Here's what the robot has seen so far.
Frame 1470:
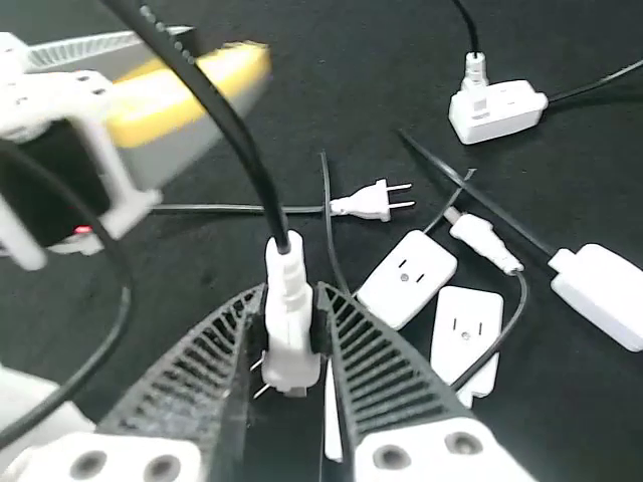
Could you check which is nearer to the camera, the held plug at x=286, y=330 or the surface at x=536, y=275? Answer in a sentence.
Pretty sure it's the held plug at x=286, y=330.
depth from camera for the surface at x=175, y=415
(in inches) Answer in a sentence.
Its depth is about 3.3 in.
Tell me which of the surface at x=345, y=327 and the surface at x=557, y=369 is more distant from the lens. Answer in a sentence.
The surface at x=557, y=369 is the farther one.
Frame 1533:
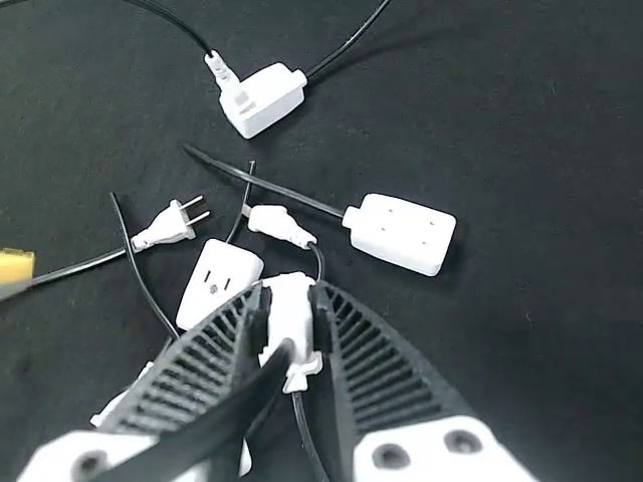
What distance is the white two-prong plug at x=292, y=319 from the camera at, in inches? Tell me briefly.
Around 4.9 in.
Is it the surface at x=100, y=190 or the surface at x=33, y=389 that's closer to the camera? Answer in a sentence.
The surface at x=33, y=389 sits closer.
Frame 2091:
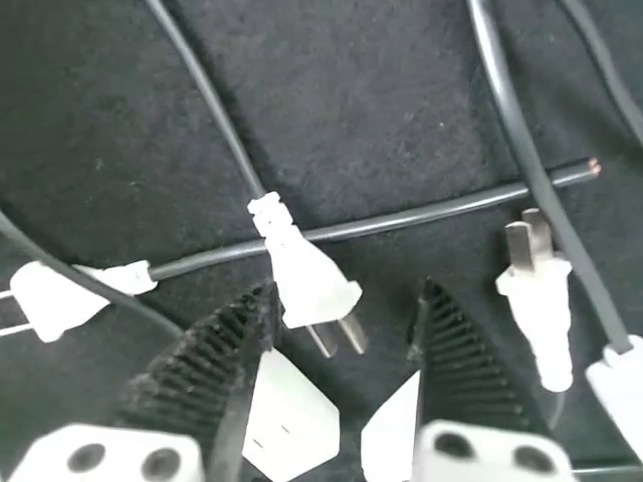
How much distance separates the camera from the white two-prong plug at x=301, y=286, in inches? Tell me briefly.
Depth: 5.0 in.
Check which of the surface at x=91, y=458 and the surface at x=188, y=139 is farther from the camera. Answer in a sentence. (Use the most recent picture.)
The surface at x=188, y=139 is further away.
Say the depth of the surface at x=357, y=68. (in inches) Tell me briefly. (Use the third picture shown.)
4.5 in or so.
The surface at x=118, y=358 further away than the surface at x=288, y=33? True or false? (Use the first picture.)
false
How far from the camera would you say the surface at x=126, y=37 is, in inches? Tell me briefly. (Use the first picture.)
Somewhere near 6.6 in.
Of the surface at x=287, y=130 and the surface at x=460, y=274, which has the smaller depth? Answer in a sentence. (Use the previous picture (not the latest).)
It looks like the surface at x=460, y=274 is nearer.
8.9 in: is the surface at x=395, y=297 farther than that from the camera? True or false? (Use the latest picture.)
false
